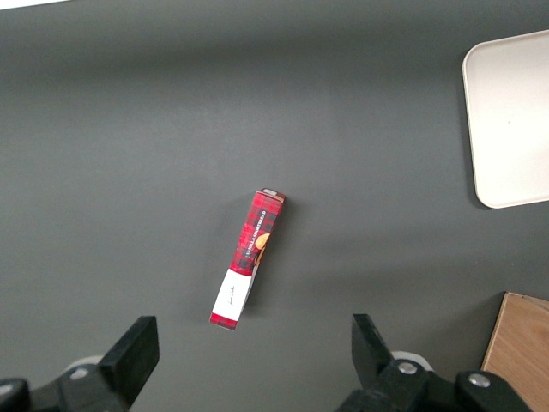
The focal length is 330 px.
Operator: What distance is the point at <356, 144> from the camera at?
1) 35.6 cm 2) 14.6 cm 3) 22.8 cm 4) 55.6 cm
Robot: 4)
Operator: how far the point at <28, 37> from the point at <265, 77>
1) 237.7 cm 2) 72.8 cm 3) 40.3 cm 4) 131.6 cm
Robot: 3)
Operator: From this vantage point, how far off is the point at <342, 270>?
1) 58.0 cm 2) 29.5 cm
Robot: 1)
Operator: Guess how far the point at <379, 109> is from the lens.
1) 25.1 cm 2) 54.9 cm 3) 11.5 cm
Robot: 2)
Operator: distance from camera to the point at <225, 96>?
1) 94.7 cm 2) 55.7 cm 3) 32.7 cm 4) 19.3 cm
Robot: 2)
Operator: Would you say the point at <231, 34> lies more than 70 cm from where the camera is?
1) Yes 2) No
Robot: 2)
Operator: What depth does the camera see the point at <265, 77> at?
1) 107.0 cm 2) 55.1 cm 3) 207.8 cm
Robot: 2)
